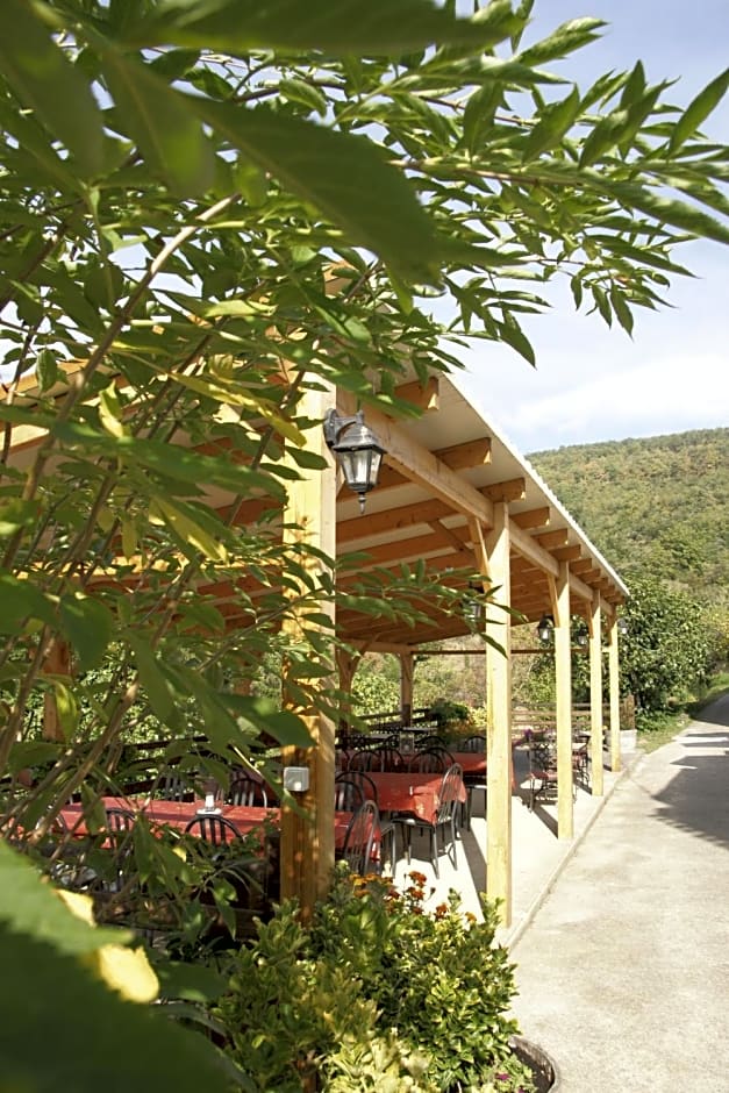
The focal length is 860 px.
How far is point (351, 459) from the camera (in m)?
3.29
